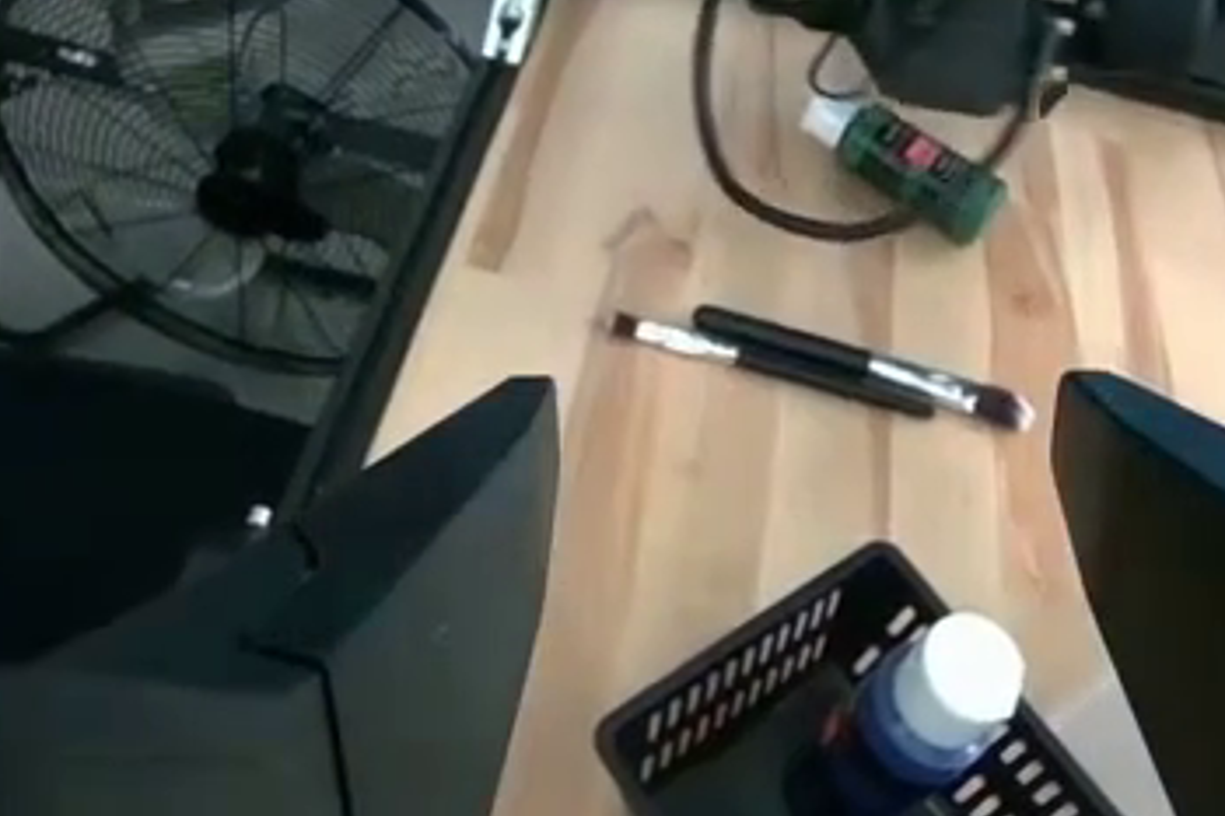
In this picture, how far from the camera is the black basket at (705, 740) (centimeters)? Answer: 34.0cm
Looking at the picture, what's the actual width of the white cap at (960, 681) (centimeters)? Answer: 2.6cm
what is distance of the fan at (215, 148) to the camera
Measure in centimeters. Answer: 113.3cm
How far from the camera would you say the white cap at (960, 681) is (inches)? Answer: 10.9in
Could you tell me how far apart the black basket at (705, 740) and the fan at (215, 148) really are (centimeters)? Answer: 97.0cm
